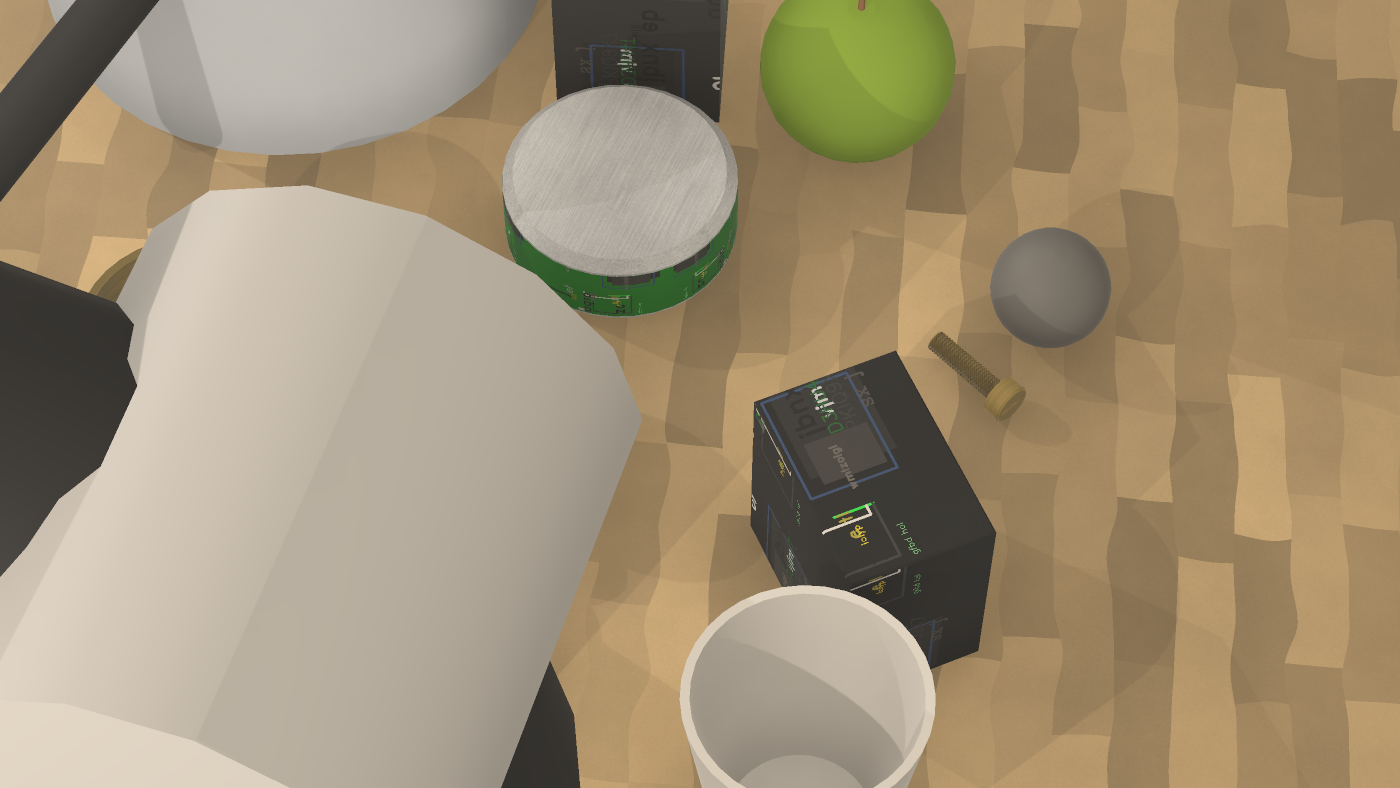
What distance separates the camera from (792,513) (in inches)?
42.84

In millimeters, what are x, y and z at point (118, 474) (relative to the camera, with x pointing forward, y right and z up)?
(497, -87, -12)

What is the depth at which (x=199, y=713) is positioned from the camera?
470 mm

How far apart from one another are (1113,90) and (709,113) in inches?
6.06

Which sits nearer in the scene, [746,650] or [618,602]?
[746,650]

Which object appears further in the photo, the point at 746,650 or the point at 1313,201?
the point at 1313,201

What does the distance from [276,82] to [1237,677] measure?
40.2 cm

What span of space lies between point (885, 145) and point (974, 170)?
0.05 meters

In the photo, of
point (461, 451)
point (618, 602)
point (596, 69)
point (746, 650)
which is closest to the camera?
point (461, 451)

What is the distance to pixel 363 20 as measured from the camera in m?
1.18

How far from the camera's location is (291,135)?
1230 millimetres

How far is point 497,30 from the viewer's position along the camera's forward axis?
4.084 ft

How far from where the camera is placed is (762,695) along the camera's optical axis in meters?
1.07

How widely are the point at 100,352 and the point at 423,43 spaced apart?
27.86 inches

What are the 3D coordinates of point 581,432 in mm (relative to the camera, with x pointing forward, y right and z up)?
(524, -19, -6)

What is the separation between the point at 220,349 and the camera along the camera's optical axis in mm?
505

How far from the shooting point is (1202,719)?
43.84 inches
